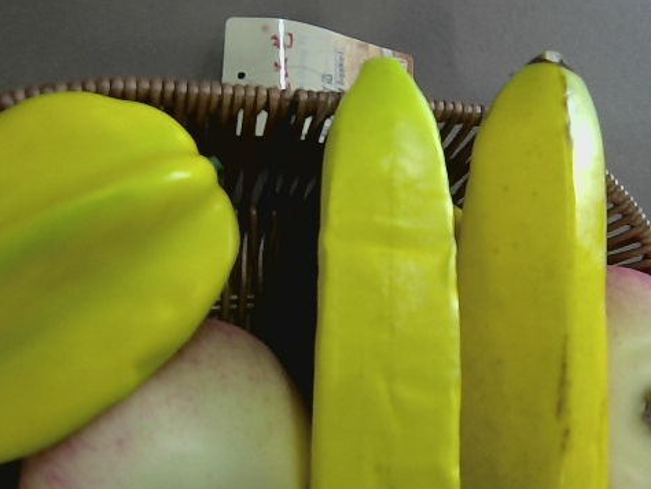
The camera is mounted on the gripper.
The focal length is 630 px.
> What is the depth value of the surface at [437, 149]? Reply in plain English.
5.7 in.
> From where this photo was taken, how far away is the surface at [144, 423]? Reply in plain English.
It's 5.6 in away.
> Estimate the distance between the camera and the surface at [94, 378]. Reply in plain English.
About 5.4 in.
